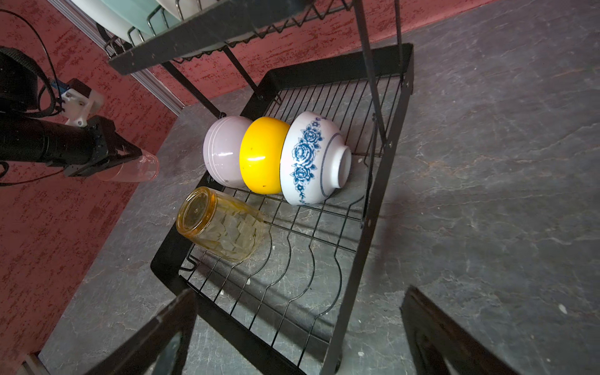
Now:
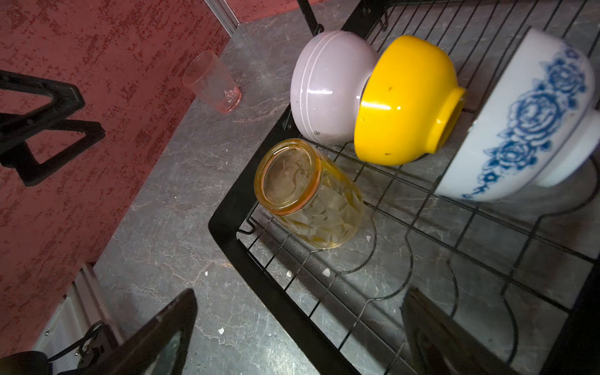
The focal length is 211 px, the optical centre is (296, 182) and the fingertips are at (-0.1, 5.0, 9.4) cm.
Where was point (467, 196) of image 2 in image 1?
[302, 201]
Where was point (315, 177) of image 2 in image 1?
[212, 207]
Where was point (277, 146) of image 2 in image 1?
[191, 194]
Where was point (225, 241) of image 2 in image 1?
[169, 278]
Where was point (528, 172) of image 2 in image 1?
[315, 181]
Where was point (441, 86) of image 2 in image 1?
[281, 142]
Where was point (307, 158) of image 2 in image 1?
[207, 196]
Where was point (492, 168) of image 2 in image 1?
[297, 182]
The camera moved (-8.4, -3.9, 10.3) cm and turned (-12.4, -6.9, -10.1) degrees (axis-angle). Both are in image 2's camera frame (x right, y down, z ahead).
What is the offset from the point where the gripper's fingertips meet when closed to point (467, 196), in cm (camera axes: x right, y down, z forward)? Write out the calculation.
In image 1: (302, 201)
Lens distortion: small
Without the rotation = (302, 201) rotated by (12.4, 6.9, 10.1) degrees = (328, 158)
Parallax in x = 328 - 467 = -139 px
Pixels from centre = 328 - 296 = 32 px
Depth = (focal length * move right - pixels from centre * move ahead) / parallax = (211 * (-8.4) - 32 * 10.3) / (-139) = (-1772.4 - 329.6) / (-139) = -2102 / (-139) = 15.1 cm
Right of the camera = (x - centre x) * depth / focal length = (467 - 296) * 15.1 / 211 = 12.2 cm
Down from the camera = (y - centre y) * depth / focal length = (196 - 182) * 15.1 / 211 = 1.0 cm
Offset = (right, down, depth) - fingertips = (12.2, 1.0, 15.1) - (-0.1, 5.0, 9.4) = (12.3, -4.0, 5.7) cm
Between the fingers? no
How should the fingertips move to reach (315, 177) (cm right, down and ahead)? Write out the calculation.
In image 1: (212, 207)
Lens distortion: small
Without the rotation = (212, 207) rotated by (12.4, 6.9, 10.1) degrees = (241, 149)
Parallax in x = 241 - 315 = -74 px
Pixels from centre = 241 - 296 = -55 px
Depth = (focal length * move right - pixels from centre * move ahead) / parallax = (211 * (-8.4) - (-55) * 10.3) / (-74) = (-1772.4 - (-566.5)) / (-74) = -1205.9 / (-74) = 16.3 cm
Right of the camera = (x - centre x) * depth / focal length = (315 - 296) * 16.3 / 211 = 1.5 cm
Down from the camera = (y - centre y) * depth / focal length = (177 - 182) * 16.3 / 211 = -0.4 cm
Offset = (right, down, depth) - fingertips = (1.5, -0.4, 16.3) - (-0.1, 5.0, 9.4) = (1.6, -5.4, 6.9) cm
Between the fingers? no
